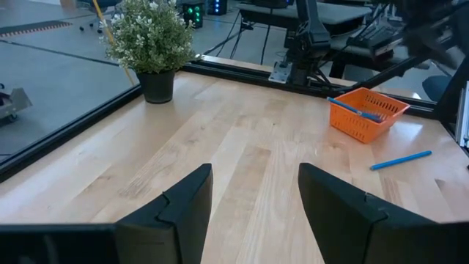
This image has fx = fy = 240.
Report fingertip-to-potted plant at (150, 47) range. I need it in mm.
412
The gripper tips — how far from the blue pen at (382, 165) in mm?
401
